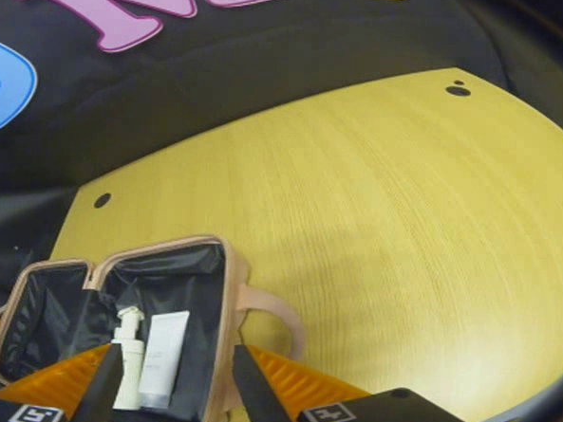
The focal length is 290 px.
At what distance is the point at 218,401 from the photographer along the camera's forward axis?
20.4cm

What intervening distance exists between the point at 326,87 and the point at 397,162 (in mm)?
312

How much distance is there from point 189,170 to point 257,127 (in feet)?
0.586

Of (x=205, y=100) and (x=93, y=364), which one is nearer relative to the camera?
(x=93, y=364)

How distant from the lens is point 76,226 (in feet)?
1.798

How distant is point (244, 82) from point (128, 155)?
342 millimetres

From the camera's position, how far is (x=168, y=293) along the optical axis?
33.8cm

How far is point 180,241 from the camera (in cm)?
33.2

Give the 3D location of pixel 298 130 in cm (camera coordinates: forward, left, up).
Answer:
(54.0, -4.6, 17.7)

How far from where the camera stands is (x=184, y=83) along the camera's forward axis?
0.514 metres

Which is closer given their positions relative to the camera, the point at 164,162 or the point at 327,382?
the point at 327,382

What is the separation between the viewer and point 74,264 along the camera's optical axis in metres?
0.359

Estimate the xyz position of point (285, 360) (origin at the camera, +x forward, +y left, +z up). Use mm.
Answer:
(124, -8, -81)

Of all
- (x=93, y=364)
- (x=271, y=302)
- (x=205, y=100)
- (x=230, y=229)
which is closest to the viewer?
(x=93, y=364)

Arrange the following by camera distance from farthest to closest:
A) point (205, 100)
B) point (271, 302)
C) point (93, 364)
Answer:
point (205, 100) → point (271, 302) → point (93, 364)

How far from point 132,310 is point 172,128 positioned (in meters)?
0.467

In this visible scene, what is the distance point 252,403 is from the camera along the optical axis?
0.319 feet

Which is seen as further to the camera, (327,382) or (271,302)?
(271,302)

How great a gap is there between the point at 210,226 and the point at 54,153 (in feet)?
1.427

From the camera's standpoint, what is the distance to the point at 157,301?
33.2cm

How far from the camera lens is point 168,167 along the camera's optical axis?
0.578 m

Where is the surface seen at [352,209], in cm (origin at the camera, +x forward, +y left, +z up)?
(38.9, -10.2, 0.6)

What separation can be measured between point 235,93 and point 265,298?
483 mm
